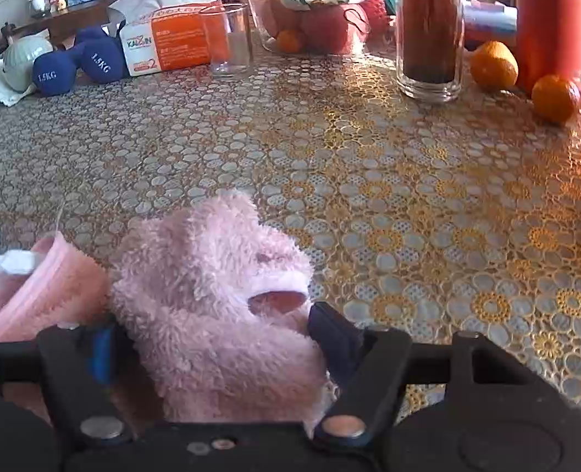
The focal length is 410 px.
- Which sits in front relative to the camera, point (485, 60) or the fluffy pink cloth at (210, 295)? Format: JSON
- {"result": "fluffy pink cloth at (210, 295)"}
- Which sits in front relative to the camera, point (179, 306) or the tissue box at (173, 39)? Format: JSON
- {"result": "point (179, 306)"}
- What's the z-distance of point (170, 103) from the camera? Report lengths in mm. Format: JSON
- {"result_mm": 387}
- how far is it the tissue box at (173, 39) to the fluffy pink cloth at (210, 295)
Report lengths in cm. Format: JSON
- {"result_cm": 44.1}
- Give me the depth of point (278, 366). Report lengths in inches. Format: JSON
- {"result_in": 3.6}
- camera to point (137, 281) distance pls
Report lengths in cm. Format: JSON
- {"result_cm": 10.3}
